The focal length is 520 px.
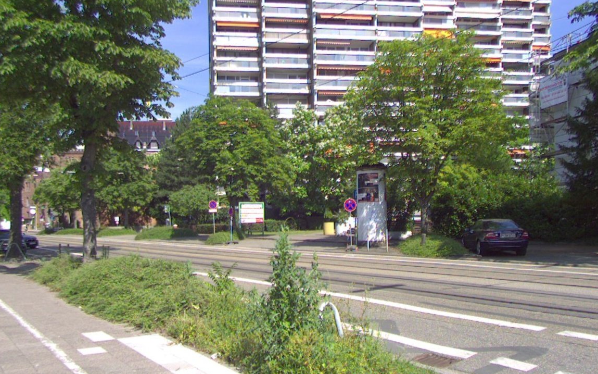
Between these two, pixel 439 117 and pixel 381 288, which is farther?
pixel 439 117

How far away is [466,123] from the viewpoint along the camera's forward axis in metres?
22.9

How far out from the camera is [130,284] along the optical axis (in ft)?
28.9

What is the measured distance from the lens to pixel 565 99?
1410 inches

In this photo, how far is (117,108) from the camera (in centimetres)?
1280

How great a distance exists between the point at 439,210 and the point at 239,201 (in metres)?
23.7

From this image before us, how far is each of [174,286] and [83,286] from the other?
2.67 meters

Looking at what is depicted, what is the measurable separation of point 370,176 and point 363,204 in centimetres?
142

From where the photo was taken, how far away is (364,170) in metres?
27.1

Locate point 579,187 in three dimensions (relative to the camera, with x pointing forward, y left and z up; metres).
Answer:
(23.80, -12.25, -0.06)

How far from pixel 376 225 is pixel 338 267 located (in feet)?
37.3

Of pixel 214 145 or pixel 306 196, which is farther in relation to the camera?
pixel 306 196

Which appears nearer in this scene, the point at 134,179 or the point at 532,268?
the point at 532,268

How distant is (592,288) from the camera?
10.7 m

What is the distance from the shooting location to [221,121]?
123 feet

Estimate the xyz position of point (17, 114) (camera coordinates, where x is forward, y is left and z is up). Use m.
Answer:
(20.47, 11.47, 2.85)

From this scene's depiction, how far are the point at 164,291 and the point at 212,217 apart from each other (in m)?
48.8

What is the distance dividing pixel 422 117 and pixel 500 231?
640 centimetres

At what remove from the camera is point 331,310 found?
353 inches

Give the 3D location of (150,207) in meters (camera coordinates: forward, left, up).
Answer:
(62.79, 18.41, -2.40)

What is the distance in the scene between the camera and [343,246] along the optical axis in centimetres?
2781

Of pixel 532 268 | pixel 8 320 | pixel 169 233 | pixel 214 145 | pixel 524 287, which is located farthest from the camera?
pixel 169 233

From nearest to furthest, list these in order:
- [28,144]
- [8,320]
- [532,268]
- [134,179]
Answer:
[8,320], [532,268], [28,144], [134,179]
